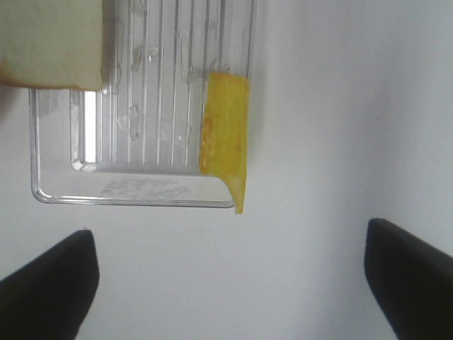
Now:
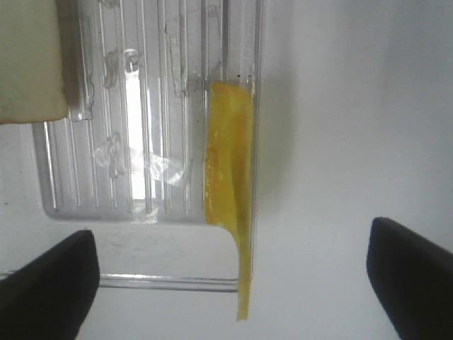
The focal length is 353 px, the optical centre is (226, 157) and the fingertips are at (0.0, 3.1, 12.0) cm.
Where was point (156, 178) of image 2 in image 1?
[163, 139]
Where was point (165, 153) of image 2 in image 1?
[172, 121]
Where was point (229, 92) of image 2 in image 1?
[226, 77]
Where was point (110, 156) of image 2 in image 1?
[130, 121]
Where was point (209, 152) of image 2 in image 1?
[206, 122]
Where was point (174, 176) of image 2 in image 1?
[177, 138]
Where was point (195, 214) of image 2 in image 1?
[191, 167]
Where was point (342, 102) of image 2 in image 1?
[301, 90]
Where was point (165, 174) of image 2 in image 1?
[171, 137]
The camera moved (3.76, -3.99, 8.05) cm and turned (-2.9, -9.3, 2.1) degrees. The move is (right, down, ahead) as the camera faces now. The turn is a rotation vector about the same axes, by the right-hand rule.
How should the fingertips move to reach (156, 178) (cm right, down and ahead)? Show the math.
In image 1: (163, 139)
Lens distortion: small
Corrected for the turn = (163, 139) rotated by (2.9, 9.3, -2.1) degrees = (220, 123)
Disparity in x = 220 − 156 = 64 px
Pixels from centre = 220 − 226 = -6 px
Depth = (focal length × move right − pixels from centre × move ahead) ÷ disparity = (353 × 3.76 − (-6) × 8.05) ÷ 64 = (1327.28 − (-48.3)) ÷ 64 = 1375.58 ÷ 64 = 21.5 cm
Right of the camera = (x − centre x) × depth ÷ focal length = (156 − 226) × 21.5 ÷ 353 = -4.3 cm
Down from the camera = (y − centre y) × depth ÷ focal length = (178 − 157) × 21.5 ÷ 353 = 1.3 cm
From the fingertips = (right, down, depth) − fingertips = (-4.3, 1.3, 21.5) − (0.0, 3.1, 12.0) = (-4.3, -1.8, 9.5) cm
Is that point where the fingertips would close? no
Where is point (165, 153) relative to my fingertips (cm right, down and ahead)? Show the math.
In image 1: (172, 121)
Lens distortion: small
Corrected for the turn = (172, 121) rotated by (2.9, 9.3, -2.1) degrees = (228, 104)
Disparity in x = 228 − 165 = 63 px
Pixels from centre = 228 − 226 = 2 px
Depth = (focal length × move right − pixels from centre × move ahead) ÷ disparity = (353 × 3.76 − 2 × 8.05) ÷ 63 = (1327.28 − 16.1) ÷ 63 = 1311.18 ÷ 63 = 20.8 cm
Right of the camera = (x − centre x) × depth ÷ focal length = (165 − 226) × 20.8 ÷ 353 = -3.6 cm
Down from the camera = (y − centre y) × depth ÷ focal length = (153 − 157) × 20.8 ÷ 353 = -0.2 cm
From the fingertips = (right, down, depth) − fingertips = (-3.6, -0.2, 20.8) − (0.0, 3.1, 12.0) = (-3.6, -3.3, 8.8) cm
Is that point where the fingertips would close? no
